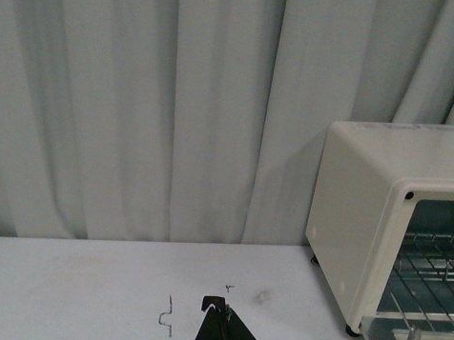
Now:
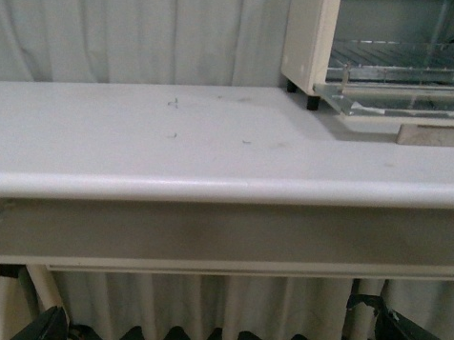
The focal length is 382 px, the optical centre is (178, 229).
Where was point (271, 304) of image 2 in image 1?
hidden
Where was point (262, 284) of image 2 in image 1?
hidden
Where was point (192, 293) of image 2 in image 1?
hidden
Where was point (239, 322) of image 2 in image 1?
hidden
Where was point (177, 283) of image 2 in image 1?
hidden
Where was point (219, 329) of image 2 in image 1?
hidden
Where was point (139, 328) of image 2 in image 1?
hidden
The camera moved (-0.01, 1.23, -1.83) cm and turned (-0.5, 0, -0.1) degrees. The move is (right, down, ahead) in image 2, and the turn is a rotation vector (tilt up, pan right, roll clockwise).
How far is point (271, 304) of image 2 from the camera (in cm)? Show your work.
In image 1: hidden, so can't triangulate
Depth ≈ 93.4 cm
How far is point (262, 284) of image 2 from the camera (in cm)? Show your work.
In image 1: hidden, so can't triangulate
Depth ≈ 91.9 cm
